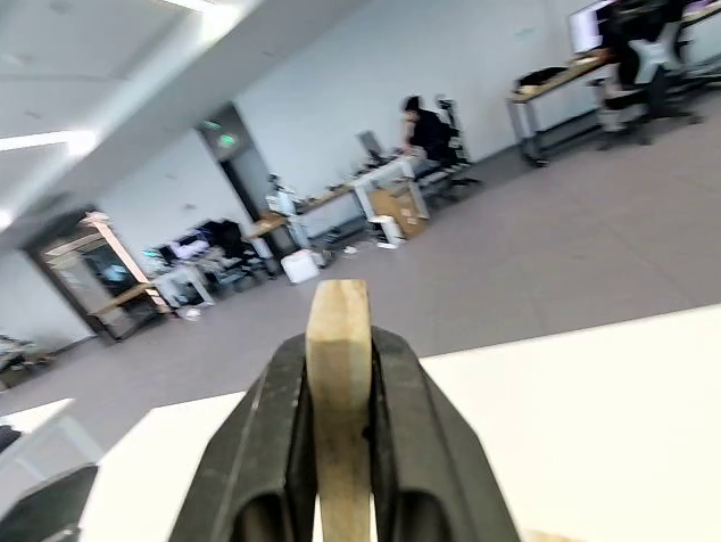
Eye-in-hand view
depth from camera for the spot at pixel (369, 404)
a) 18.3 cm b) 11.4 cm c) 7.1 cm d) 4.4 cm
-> c)
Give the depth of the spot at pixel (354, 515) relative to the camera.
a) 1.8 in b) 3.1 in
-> b)
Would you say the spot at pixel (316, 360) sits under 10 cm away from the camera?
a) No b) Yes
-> b)
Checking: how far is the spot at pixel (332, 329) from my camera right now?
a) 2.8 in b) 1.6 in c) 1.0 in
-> a)
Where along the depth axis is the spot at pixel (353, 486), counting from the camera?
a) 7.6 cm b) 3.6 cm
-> a)
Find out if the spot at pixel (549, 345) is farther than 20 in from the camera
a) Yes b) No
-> b)
